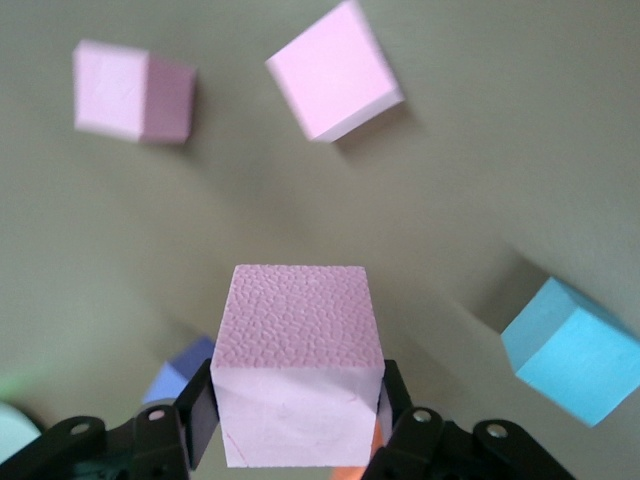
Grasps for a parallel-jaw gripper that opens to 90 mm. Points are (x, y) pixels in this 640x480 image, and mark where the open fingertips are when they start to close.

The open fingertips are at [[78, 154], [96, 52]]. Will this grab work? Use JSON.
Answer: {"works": false, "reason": "slips"}

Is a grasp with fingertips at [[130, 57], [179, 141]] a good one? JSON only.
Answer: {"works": false, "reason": "finger_hits_object"}

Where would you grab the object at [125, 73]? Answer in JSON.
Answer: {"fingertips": [[139, 146], [150, 45]]}

